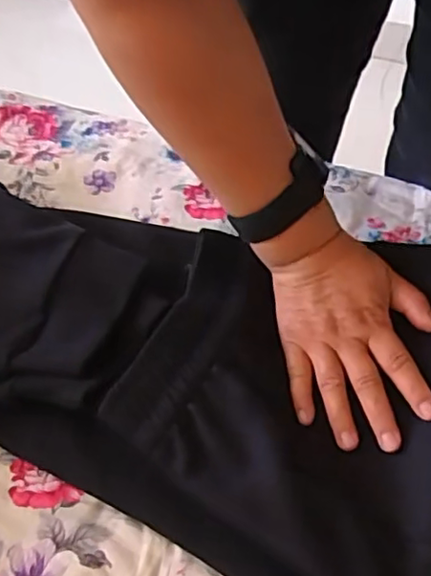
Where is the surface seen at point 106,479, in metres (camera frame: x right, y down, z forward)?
(-0.077, 0.138, 0.422)

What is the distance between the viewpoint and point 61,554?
0.39m

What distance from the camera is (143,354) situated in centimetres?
42.3

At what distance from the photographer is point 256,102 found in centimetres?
40.0

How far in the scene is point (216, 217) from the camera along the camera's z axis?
564 mm

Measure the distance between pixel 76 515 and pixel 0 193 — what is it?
0.28 meters

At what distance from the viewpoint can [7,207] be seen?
0.53 meters

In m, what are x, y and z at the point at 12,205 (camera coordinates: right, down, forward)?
(-0.164, -0.062, 0.532)

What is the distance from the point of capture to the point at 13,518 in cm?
41.3

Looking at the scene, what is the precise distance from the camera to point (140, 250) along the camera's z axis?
50.3cm

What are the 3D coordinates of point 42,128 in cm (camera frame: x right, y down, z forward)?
(-17.7, -15.7, 68.9)

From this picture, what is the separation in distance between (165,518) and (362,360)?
0.582ft

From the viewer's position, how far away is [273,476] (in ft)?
1.23

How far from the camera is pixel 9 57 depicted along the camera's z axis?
232.1 cm

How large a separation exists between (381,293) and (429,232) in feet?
0.46

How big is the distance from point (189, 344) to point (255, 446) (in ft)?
0.29

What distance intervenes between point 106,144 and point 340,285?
32.4 centimetres
